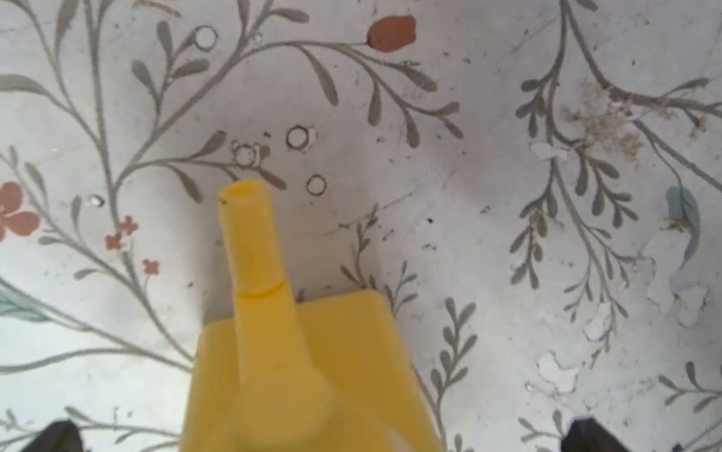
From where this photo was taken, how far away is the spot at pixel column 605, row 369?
~163 mm
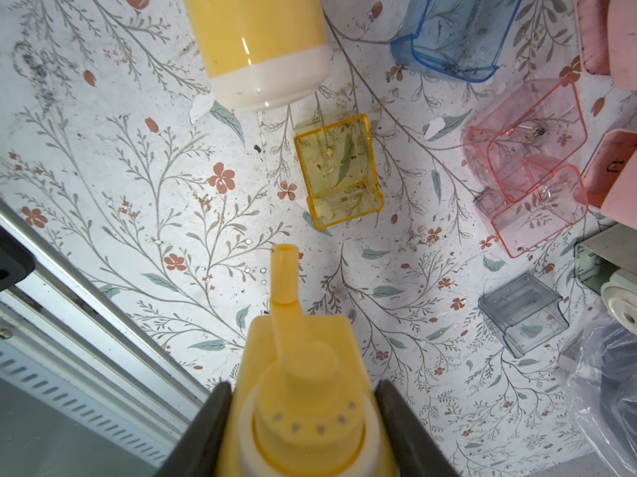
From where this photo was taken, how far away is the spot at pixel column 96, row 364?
~257 mm
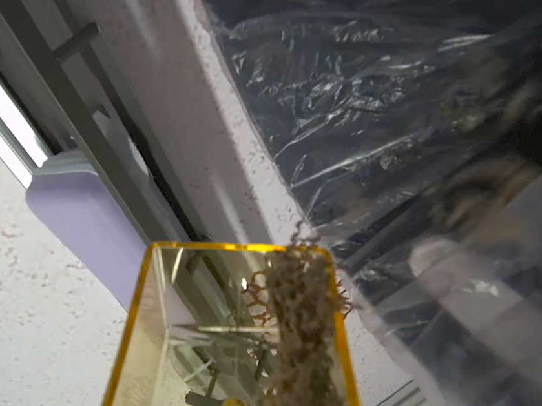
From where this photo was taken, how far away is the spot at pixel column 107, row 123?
~218 mm
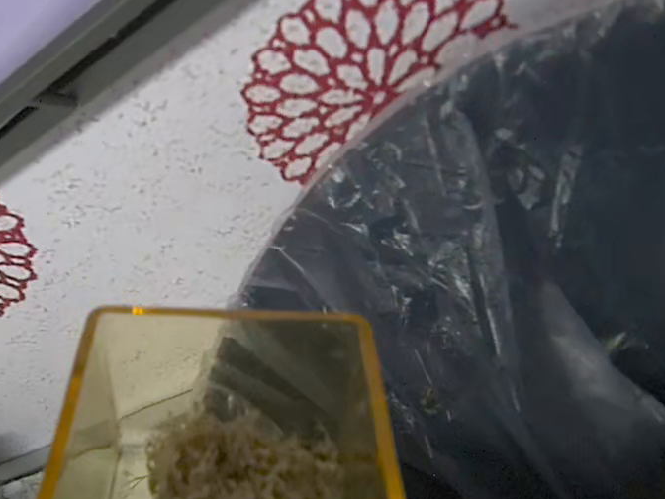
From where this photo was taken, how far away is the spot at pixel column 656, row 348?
~257 mm
